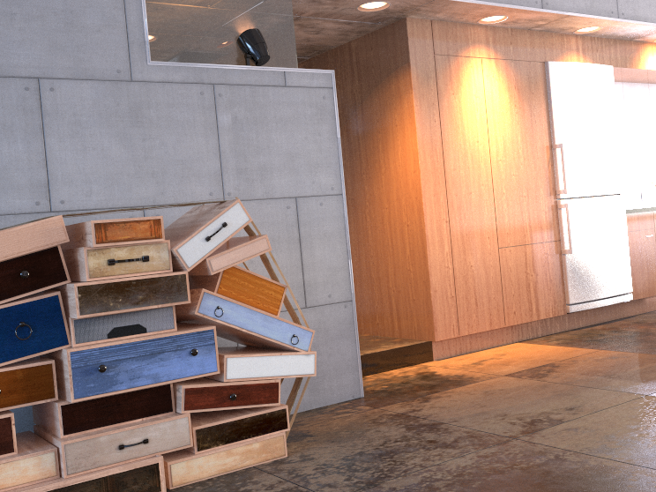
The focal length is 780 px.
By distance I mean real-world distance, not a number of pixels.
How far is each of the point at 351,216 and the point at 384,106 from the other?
41.6 inches

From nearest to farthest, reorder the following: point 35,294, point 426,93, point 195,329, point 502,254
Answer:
point 35,294
point 195,329
point 426,93
point 502,254

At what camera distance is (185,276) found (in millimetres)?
3606

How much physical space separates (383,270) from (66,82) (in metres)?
3.29

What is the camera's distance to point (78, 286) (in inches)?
131

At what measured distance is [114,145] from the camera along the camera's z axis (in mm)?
4239

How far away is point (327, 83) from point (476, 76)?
1951 mm

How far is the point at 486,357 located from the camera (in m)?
6.14

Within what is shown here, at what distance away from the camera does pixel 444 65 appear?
631 centimetres

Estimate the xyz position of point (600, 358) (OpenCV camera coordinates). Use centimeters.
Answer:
(198, 82, 569)

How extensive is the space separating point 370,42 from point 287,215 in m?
2.30

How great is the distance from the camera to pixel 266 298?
3.96 metres

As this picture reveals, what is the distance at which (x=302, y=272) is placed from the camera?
4.90 m

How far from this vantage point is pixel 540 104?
695 centimetres

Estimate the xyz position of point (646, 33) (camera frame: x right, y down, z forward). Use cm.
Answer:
(305, -204, 747)

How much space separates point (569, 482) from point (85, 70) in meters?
3.12

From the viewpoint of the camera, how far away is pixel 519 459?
3517mm

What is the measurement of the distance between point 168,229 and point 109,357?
2.74 feet

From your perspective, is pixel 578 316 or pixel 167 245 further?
pixel 578 316

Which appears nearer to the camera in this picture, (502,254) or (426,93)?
(426,93)

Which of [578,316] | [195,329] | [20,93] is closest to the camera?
[195,329]

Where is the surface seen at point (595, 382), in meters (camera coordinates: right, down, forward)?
(1.68, 0.86, 4.93)

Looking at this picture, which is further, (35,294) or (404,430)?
(404,430)
